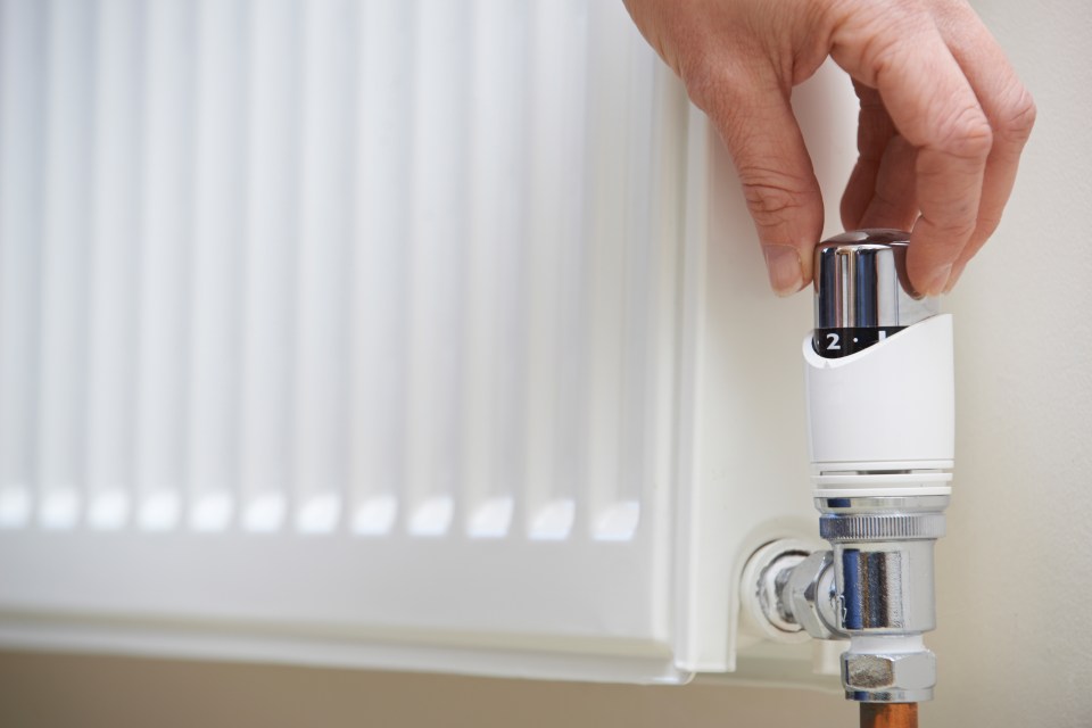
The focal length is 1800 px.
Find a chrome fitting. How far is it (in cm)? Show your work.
Location: (884, 592)
Edges: (879, 498), (891, 701)
Apparent size = √((891 − 879)² + (701 − 498)²) = 203 px
Real size ≈ 5.2 cm
Depth = focal length × real size / apparent size = 1800 × 5.2 / 203 = 46.1 cm
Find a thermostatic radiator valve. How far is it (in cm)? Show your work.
Location: (871, 469)
Edges: (868, 701), (878, 230)
Apparent size = √((878 − 868)² + (701 − 230)²) = 471 px
Real size ≈ 12.1 cm
Depth = focal length × real size / apparent size = 1800 × 12.1 / 471 = 46.2 cm
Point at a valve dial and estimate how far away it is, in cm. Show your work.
Location: (863, 291)
Edges: (837, 357), (887, 230)
Apparent size = √((887 − 837)² + (357 − 230)²) = 136 px
Real size ≈ 3.5 cm
Depth = focal length × real size / apparent size = 1800 × 3.5 / 136 = 46.3 cm
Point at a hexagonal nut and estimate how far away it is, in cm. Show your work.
Location: (888, 671)
Edges: (842, 672), (935, 670)
Apparent size = √((935 − 842)² + (672 − 670)²) = 93 px
Real size ≈ 2.4 cm
Depth = focal length × real size / apparent size = 1800 × 2.4 / 93 = 46.5 cm
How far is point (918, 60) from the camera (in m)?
0.45
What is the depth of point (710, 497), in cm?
50.9
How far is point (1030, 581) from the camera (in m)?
0.57
